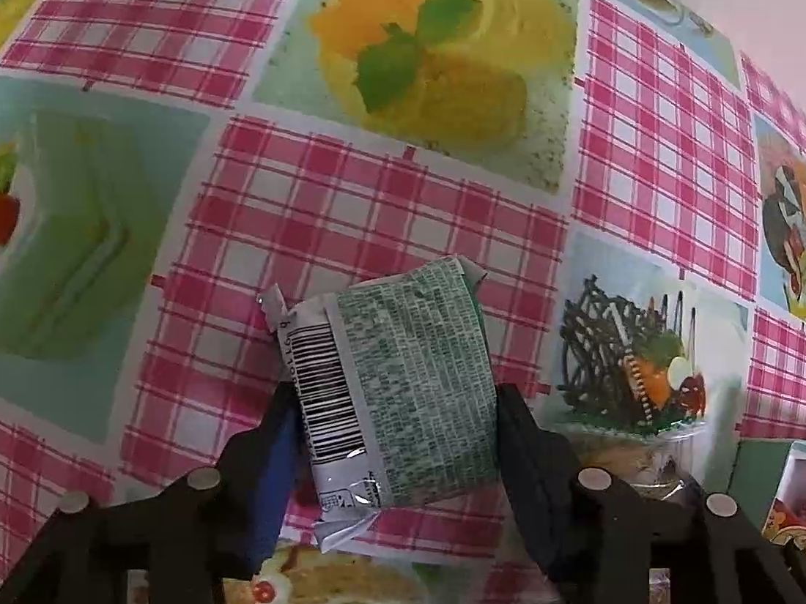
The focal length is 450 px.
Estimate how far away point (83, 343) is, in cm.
11.4
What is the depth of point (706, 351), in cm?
16.0
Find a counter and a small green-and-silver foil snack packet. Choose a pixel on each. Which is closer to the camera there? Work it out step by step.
Counter: pixel (380, 192), depth ≈ 14.2 cm
Small green-and-silver foil snack packet: pixel (404, 389), depth ≈ 10.6 cm
Depths: 10.6 < 14.2
Closer: small green-and-silver foil snack packet
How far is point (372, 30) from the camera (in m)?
0.150
